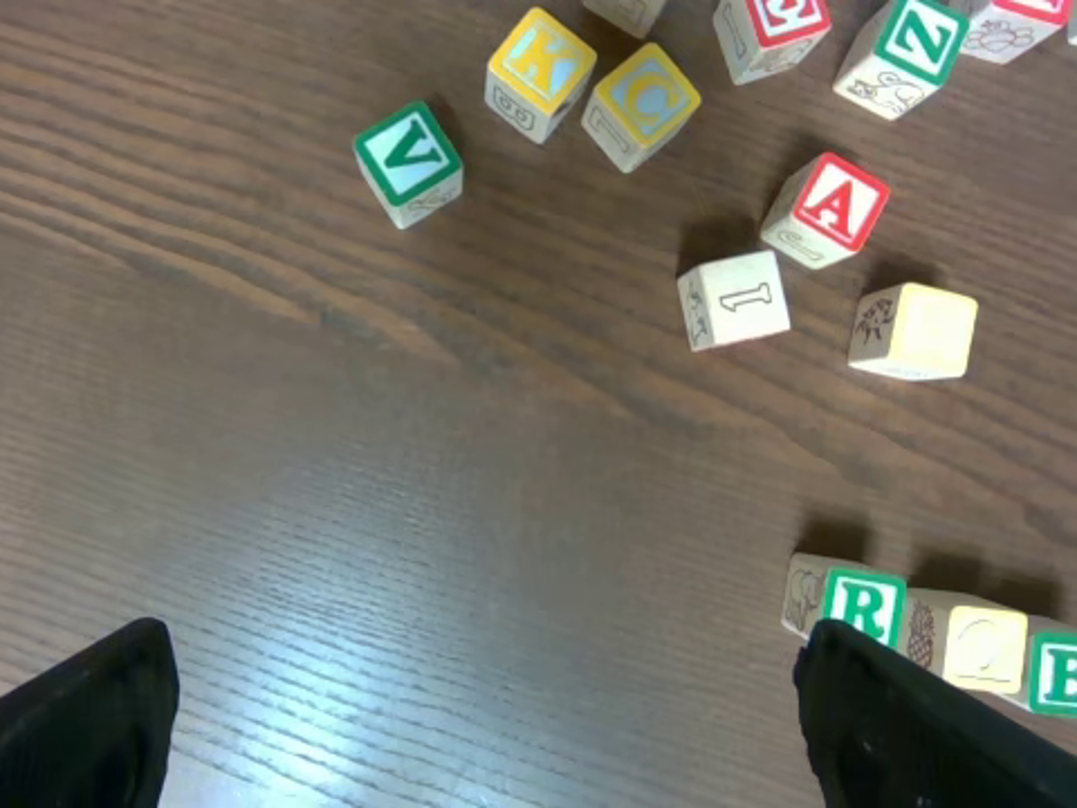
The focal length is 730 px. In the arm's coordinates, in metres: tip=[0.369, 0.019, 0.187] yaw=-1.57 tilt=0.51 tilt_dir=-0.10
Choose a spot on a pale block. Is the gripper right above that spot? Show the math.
Pale block: pixel (732, 292)
Going straight down, the gripper lands at: (448, 515)
Error right in the picture ≈ 0.101 m
Error up in the picture ≈ 0.085 m
Picture right, in the arm's axes = (cos(yaw), sin(yaw)) = (cos(-1.57), sin(-1.57)) = (0.001, -1.000)
Picture up, in the arm's axes = (-sin(yaw), cos(yaw)) = (1.000, 0.001)
Move = error right × picture right + error up × picture up = 0.101 × (0.001, -1.000) + 0.085 × (1.000, 0.001) = (0.085, -0.101) m
Goal = tip + move = (0.369, 0.019) + (0.085, -0.101) = (0.454, -0.082) m
Distance to move = √(0.085² + (-0.101)²) = 0.132 m
Lined up (within 0.02 m)? 0.132 ≥ 0.02, so no
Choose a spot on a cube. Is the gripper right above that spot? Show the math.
Cube: pixel (642, 104)
Going straight down, the gripper lands at: (448, 515)
Error right in the picture ≈ 0.068 m
Error up in the picture ≈ 0.153 m
Picture right, in the arm's axes = (cos(yaw), sin(yaw)) = (cos(-1.57), sin(-1.57)) = (0.001, -1.000)
Picture up, in the arm's axes = (-sin(yaw), cos(yaw)) = (1.000, 0.001)
Move = error right × picture right + error up × picture up = 0.068 × (0.001, -1.000) + 0.153 × (1.000, 0.001) = (0.153, -0.068) m
Goal = tip + move = (0.369, 0.019) + (0.153, -0.068) = (0.522, -0.049) m
Distance to move = √(0.153² + (-0.068)²) = 0.167 m
Lined up (within 0.02 m)? 0.167 ≥ 0.02, so no
